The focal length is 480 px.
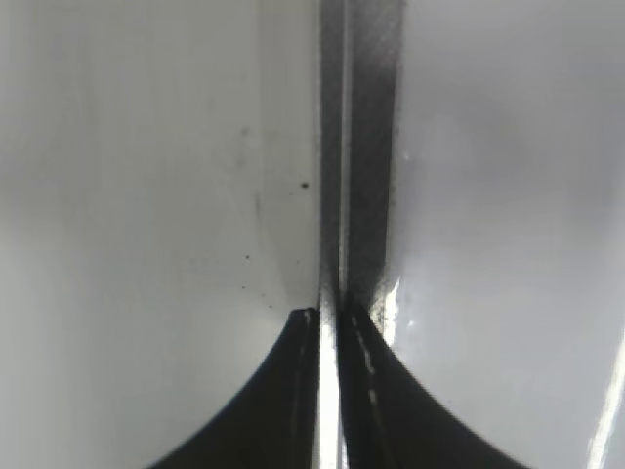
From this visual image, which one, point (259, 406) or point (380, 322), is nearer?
point (259, 406)

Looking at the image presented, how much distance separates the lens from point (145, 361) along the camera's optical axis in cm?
12.7

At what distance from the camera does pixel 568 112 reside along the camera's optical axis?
0.102m

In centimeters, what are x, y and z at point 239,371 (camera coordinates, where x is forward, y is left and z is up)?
(12.7, 1.9, -4.0)

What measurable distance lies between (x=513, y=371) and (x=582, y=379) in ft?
0.061

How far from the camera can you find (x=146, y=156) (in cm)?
10.6

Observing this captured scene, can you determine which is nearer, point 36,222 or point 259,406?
point 259,406

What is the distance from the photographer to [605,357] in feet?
0.403

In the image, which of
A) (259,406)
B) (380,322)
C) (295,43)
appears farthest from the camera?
(380,322)

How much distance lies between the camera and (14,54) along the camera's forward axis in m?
0.098

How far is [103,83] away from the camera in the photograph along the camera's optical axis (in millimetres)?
100

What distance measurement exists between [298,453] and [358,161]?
6.1 centimetres

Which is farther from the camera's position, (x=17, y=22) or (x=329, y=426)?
(x=329, y=426)

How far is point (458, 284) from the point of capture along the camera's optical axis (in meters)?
0.116

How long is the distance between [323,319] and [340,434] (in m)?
0.037

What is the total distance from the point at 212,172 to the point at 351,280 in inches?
1.63

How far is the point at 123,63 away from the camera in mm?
98

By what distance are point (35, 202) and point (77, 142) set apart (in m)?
0.018

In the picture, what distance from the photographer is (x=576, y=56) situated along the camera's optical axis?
0.097 metres

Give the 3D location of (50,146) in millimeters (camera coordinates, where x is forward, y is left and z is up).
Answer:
(104, 57, 16)

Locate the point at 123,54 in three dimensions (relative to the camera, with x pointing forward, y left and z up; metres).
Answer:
(0.098, 0.038, 0.033)

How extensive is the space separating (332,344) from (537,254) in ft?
0.177

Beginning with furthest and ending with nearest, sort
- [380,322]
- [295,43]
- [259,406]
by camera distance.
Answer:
[380,322]
[295,43]
[259,406]
